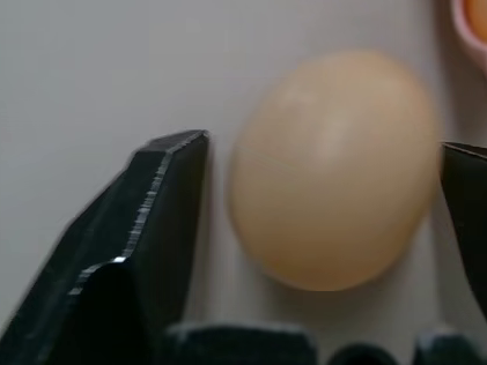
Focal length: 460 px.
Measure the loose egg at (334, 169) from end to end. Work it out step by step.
True span: about 4.7 cm
Endpoints: (277, 280), (392, 59)
Apparent span = sqrt((392 - 277)^2 + (280 - 59)^2) = 249 px
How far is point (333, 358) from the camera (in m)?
0.058
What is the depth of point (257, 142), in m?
0.082
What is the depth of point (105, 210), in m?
0.064
